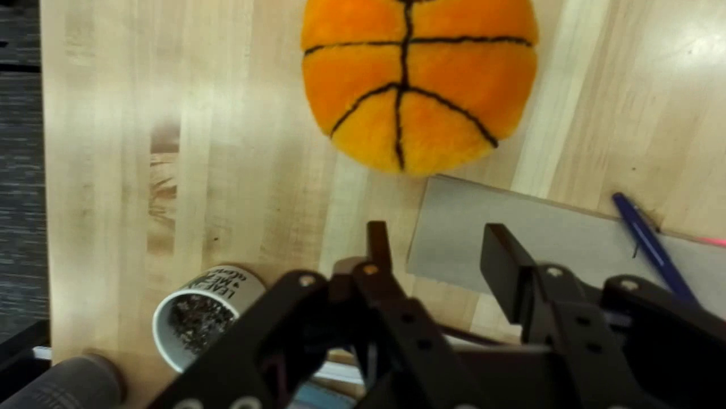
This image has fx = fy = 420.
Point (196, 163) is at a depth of 0.34 m.
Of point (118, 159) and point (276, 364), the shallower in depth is point (276, 364).
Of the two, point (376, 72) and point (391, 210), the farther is point (391, 210).
